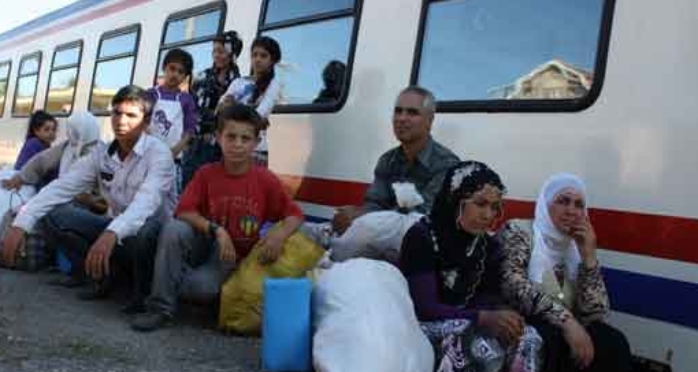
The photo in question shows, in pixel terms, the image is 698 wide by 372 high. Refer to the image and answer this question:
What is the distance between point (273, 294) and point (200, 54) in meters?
3.86

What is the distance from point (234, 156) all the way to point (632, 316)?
1.86m

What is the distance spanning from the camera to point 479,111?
379 centimetres

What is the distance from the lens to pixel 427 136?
12.4ft

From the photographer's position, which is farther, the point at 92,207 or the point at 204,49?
the point at 204,49

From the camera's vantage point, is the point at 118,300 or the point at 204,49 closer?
the point at 118,300

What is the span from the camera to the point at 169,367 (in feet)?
9.03

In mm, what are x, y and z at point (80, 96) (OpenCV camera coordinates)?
(-3104, -1034, 8706)

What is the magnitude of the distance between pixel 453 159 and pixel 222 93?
6.71ft

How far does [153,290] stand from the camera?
11.4ft

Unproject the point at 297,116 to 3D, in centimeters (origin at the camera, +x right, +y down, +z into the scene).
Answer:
(-34, -46, 504)

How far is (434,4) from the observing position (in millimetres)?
4107

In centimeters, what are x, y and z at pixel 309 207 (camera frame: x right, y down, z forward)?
(-25, 13, 481)

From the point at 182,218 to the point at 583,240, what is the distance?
175cm

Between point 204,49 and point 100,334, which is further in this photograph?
point 204,49

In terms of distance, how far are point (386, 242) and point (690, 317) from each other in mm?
1281

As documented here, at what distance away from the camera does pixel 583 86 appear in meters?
3.36

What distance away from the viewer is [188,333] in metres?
3.45

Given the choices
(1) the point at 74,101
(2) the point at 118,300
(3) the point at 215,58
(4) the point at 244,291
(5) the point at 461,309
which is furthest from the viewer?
(1) the point at 74,101

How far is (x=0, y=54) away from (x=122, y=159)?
9.97 metres

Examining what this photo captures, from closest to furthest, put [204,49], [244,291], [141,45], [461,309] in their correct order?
[461,309] → [244,291] → [204,49] → [141,45]

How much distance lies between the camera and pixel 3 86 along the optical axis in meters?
12.0

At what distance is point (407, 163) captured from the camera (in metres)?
3.86
